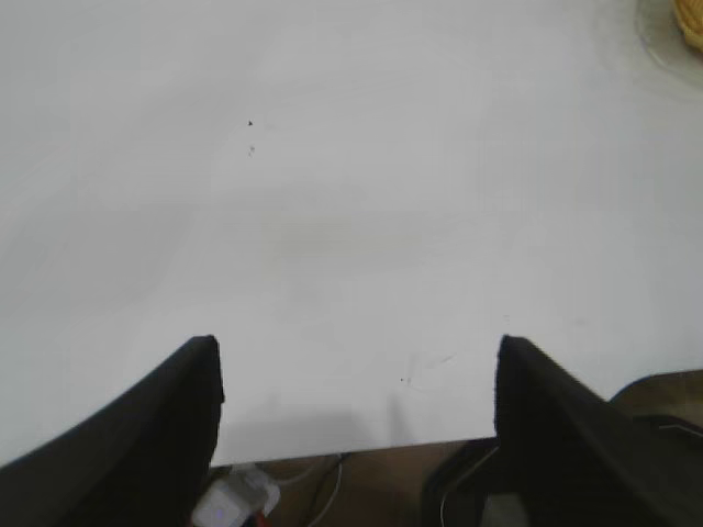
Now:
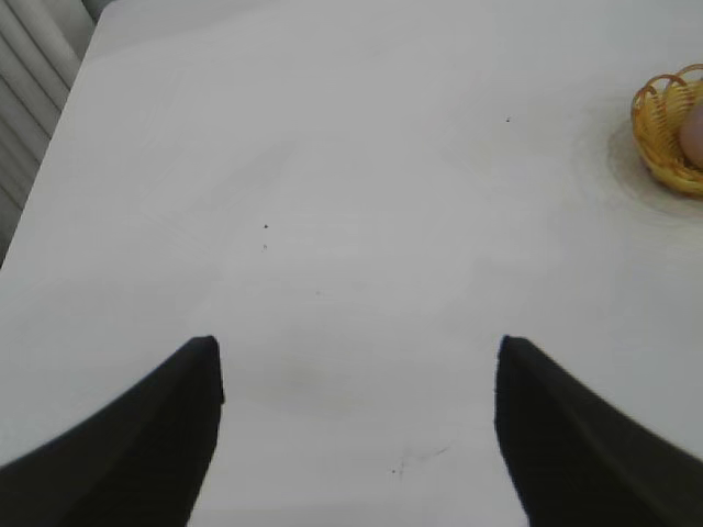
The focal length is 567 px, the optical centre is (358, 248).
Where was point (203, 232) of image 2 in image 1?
[183, 132]
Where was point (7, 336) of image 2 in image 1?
out of view
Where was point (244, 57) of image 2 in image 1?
out of view
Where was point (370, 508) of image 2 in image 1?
[380, 415]
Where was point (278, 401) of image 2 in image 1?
[283, 316]
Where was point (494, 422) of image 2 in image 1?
on the gripper
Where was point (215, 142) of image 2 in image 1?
[181, 15]
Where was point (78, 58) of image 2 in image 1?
out of view
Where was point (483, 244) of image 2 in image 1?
[491, 133]
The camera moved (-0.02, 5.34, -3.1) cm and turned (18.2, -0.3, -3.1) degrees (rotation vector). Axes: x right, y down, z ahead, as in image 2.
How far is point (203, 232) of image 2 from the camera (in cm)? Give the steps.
In image 1: (183, 132)
Lens distortion: small
Without the rotation = (183, 132) rotated by (-18.2, 0.3, 3.1) degrees = (191, 305)
Shift in y = 305 - 232 = 73 px
Pixels from centre = 305 - 248 = 57 px
Depth = (focal length * move down - pixels from centre * move ahead) / shift = (567 * 5.34 - 57 * (-3.1)) / 73 = (3027.78 - (-176.7)) / 73 = 3204.48 / 73 = 43.9 cm
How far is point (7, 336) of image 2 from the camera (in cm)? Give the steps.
In image 1: out of view, so can't triangulate
Estimated depth: about 39.1 cm
